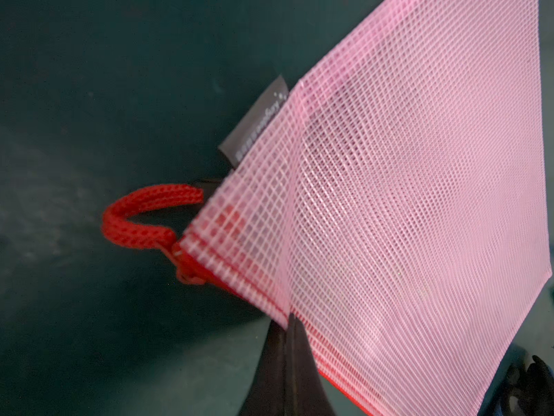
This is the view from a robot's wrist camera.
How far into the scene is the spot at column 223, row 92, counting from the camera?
7.7 cm
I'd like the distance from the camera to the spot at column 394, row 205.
11.0 cm
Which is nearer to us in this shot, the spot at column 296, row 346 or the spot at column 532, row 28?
the spot at column 296, row 346
